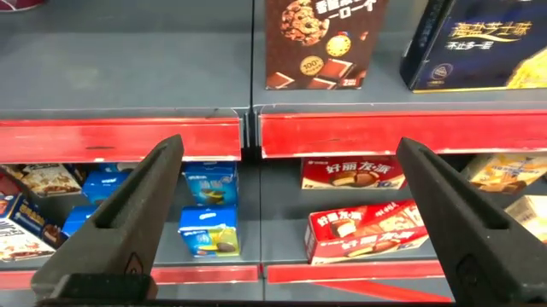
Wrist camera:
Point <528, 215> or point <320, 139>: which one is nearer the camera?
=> Looks like point <320, 139>.
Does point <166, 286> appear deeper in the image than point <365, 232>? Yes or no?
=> Yes.
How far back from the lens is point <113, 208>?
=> I'd estimate 0.081 meters.
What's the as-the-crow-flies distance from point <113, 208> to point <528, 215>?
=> 0.669 meters
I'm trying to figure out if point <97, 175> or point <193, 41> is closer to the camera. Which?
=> Pretty sure it's point <193, 41>.
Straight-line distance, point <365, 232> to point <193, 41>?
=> It comes to 0.407 meters.
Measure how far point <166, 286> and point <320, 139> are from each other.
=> Straight line: 0.492 meters.
